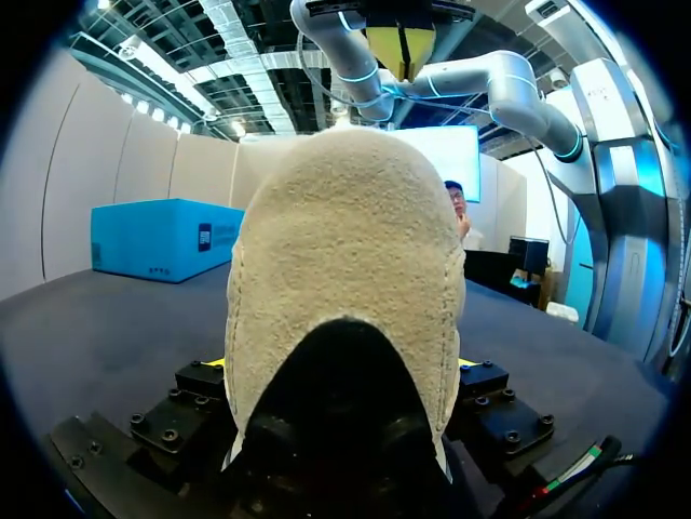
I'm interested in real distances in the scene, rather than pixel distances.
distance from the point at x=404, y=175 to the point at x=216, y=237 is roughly 50.1 centimetres
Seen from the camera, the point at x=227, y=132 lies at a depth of 493.5 centimetres.
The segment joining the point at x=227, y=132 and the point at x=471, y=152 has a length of 613.5 centimetres.
